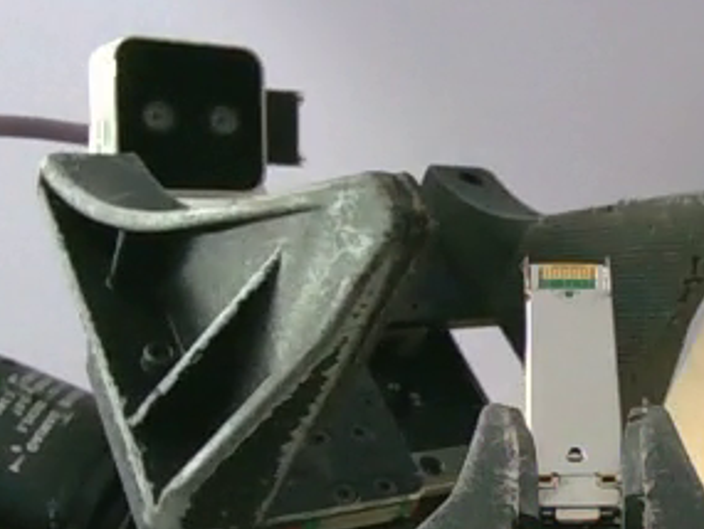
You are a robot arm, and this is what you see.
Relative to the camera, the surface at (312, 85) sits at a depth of 79.7cm.
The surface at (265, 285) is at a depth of 20.3cm.
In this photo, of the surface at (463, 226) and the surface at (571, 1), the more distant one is the surface at (571, 1).
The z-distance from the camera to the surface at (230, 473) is 20.1cm.
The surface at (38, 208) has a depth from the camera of 75.9cm.
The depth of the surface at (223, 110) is 31.8cm.
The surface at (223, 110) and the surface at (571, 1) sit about 57.0cm from each other.
